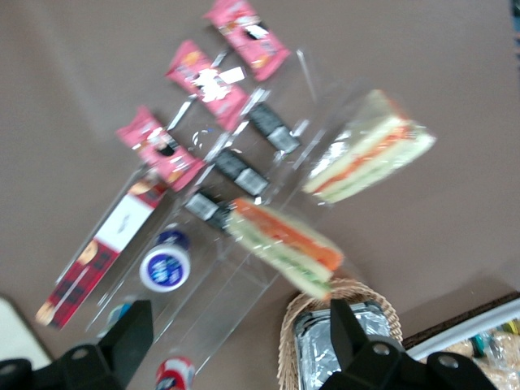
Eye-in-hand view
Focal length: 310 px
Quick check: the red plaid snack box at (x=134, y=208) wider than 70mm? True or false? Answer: False
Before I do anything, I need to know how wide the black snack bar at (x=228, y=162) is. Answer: I'd put it at 27mm.
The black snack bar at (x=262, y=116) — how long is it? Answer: Somewhere around 73mm.
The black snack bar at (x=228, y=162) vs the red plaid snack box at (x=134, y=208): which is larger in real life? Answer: The bigger one is the red plaid snack box.
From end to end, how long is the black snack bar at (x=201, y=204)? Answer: About 53mm, I think.
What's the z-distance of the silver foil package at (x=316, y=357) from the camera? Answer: It's 553mm away.
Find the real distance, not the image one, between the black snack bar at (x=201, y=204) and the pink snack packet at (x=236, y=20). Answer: Roughly 258mm.
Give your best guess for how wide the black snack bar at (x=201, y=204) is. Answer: Maybe 28mm.
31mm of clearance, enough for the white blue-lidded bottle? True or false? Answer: False
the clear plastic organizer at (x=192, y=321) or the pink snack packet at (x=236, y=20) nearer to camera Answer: The pink snack packet is the nearer one.
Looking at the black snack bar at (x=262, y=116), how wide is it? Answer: 28mm, roughly.
